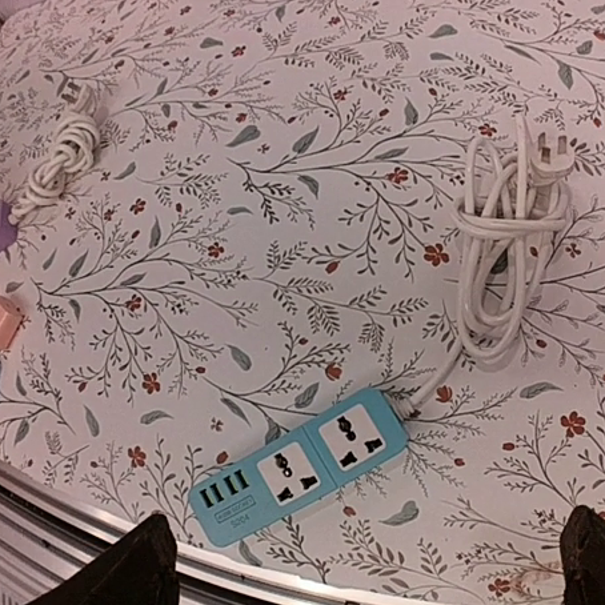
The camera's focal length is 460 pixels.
forward reach from the jaw tips to the teal power strip seen at x=353, y=437 (centimeters): 16.2
lateral move to align with the teal power strip seen at x=353, y=437 (centimeters; positive means right): -0.6
